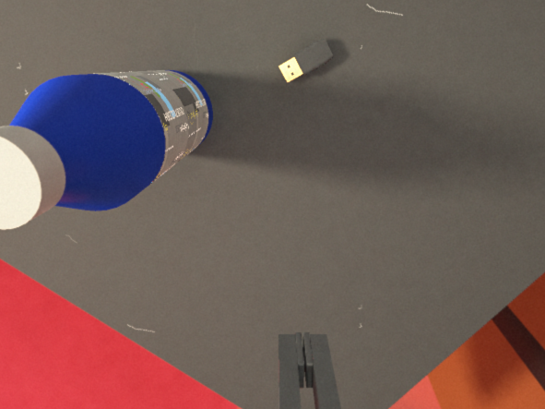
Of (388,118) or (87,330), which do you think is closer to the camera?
(388,118)

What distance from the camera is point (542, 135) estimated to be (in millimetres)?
274

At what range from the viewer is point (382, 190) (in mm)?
295

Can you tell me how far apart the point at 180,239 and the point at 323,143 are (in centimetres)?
13.6

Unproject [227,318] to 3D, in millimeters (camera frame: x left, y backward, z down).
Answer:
(38, -342, 97)

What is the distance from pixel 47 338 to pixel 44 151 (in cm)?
55.4

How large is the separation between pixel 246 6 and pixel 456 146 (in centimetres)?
17.3

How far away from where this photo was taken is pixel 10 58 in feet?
0.924

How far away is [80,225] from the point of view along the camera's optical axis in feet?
1.056

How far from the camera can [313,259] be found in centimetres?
31.8

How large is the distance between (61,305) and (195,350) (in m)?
0.382

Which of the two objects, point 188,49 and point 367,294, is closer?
point 188,49

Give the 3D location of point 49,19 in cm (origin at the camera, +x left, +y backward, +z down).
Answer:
(15.1, -27.1, -12.5)

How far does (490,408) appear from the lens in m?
0.582

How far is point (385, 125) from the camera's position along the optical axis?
0.917ft

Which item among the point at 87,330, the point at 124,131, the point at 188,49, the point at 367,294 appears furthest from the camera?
the point at 87,330

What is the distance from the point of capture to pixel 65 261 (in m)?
0.334
